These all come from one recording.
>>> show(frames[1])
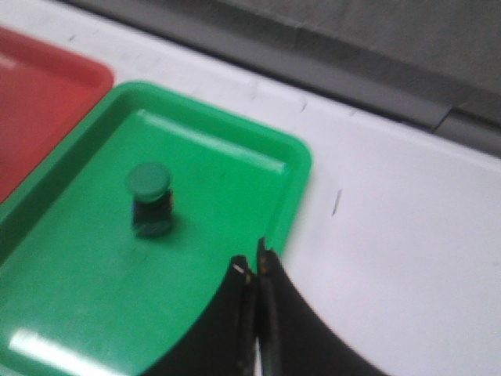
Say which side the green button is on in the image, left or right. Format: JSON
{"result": "left"}

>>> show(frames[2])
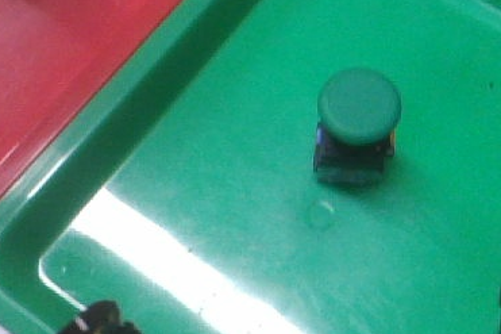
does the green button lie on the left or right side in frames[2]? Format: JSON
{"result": "right"}

